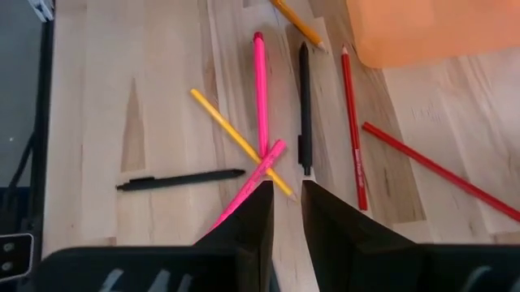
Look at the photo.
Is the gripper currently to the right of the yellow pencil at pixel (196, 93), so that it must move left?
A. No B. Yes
B
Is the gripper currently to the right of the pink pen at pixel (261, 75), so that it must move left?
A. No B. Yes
B
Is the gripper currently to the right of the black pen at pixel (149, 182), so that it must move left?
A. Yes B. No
A
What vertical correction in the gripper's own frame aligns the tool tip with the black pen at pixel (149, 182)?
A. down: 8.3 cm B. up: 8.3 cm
A
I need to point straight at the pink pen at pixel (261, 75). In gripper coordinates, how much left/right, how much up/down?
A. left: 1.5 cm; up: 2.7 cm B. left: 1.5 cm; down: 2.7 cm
A
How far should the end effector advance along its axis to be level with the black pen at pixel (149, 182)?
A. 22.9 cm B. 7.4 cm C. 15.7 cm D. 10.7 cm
C
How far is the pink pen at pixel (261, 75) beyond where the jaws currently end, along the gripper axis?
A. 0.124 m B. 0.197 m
B
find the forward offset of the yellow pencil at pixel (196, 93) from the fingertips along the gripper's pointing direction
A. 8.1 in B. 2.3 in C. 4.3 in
A
